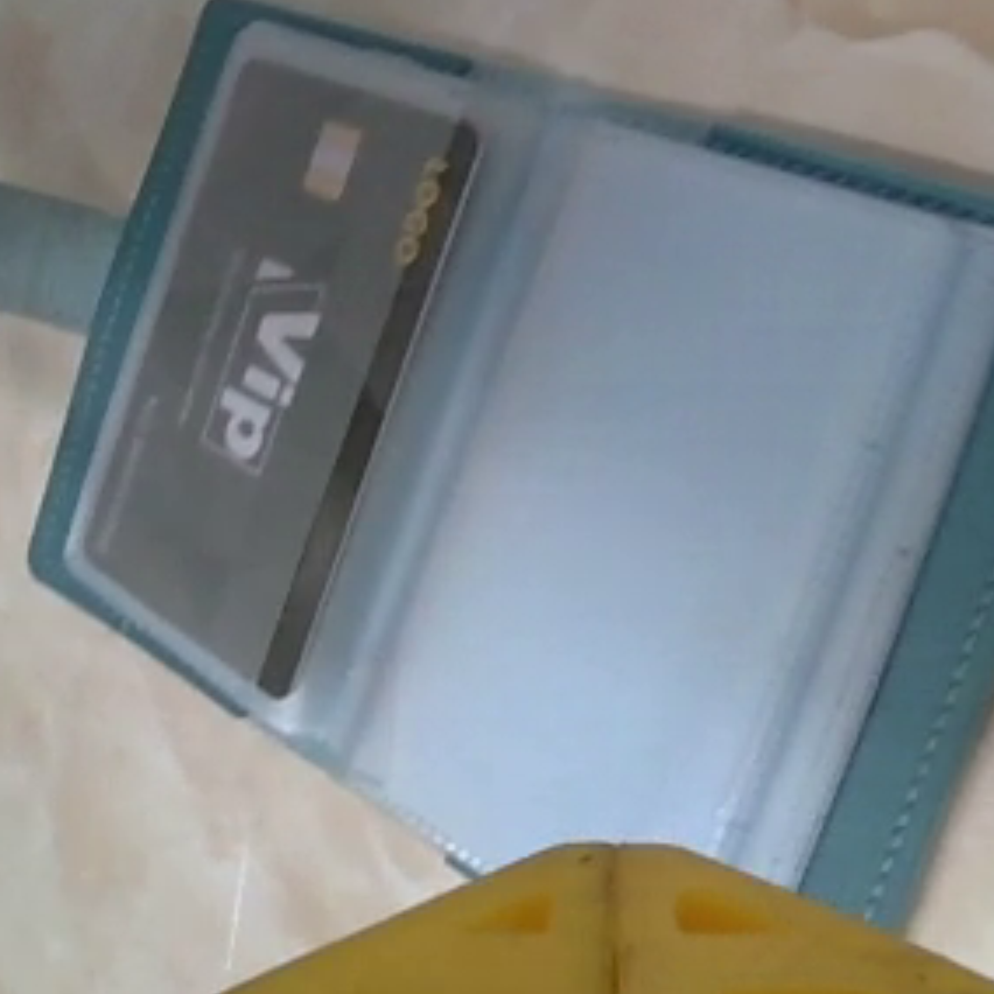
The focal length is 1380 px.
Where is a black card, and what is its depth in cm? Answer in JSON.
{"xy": [320, 197], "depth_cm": 20.3}
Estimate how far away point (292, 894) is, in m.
0.20
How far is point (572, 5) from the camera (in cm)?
19.7
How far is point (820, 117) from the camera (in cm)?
17.5
